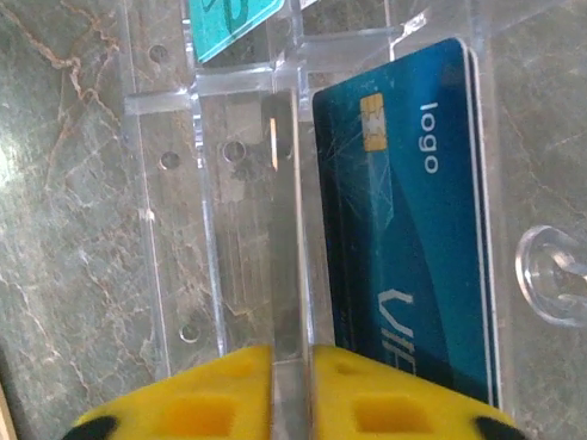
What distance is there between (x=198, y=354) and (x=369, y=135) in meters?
0.114

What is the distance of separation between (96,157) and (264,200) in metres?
0.061

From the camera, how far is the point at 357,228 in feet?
0.330

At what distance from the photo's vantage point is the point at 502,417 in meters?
0.065

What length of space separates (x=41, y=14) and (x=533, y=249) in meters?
0.192

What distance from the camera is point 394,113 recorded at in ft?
0.274

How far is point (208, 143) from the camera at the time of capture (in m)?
0.162

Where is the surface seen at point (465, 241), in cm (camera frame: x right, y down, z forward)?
(2.7, 0.3, 7.3)

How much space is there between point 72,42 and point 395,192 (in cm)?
13.1

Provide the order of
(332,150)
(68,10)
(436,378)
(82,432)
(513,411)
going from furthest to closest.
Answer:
(513,411) > (68,10) > (332,150) > (436,378) > (82,432)

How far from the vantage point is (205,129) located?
16.1cm

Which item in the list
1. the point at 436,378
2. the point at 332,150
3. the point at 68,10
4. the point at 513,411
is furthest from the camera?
the point at 513,411

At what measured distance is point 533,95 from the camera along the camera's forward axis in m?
0.163

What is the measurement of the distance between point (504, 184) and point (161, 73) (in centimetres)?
12.7

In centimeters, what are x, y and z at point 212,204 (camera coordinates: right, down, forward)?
(-2.8, -0.6, 16.5)

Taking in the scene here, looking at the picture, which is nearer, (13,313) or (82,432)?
(82,432)

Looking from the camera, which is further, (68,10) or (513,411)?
(513,411)

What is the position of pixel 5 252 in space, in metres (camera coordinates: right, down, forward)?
(-0.102, 0.011, 0.165)

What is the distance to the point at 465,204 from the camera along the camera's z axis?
7.2 cm

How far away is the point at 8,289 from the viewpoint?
0.167 meters

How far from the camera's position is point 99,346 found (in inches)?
6.69

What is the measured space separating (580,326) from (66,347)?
18.8 cm

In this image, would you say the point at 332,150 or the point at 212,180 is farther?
the point at 212,180
